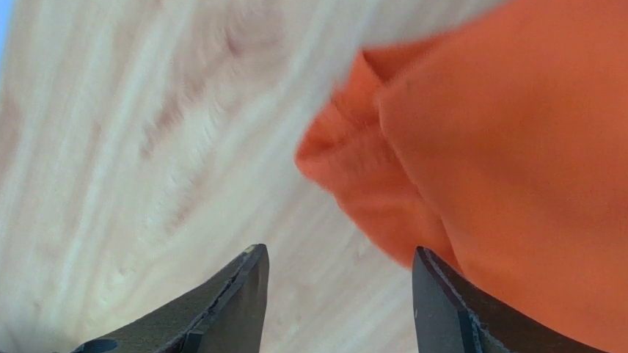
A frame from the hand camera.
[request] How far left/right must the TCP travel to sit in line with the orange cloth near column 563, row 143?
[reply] Right by 7.1 centimetres.
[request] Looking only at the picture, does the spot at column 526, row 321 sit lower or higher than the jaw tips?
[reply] Lower.
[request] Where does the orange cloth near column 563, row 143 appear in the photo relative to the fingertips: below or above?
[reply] Above.
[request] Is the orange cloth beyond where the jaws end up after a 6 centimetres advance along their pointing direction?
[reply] No.
